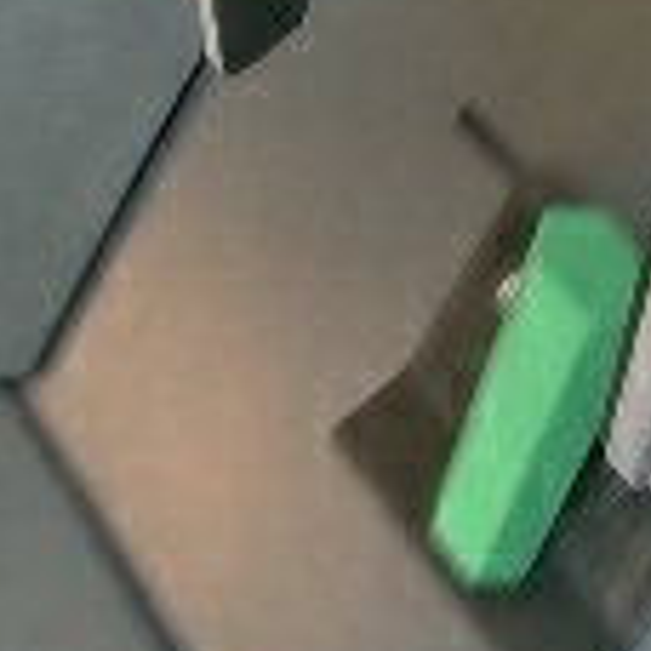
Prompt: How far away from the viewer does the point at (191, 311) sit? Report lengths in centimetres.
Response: 42.2

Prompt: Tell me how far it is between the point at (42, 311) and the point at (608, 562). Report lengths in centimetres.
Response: 28.7

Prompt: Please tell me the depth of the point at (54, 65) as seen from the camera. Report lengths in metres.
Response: 0.419

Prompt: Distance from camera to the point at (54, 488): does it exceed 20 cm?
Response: yes

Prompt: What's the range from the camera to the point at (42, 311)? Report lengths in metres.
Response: 0.453

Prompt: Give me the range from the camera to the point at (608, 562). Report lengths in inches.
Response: 12.5

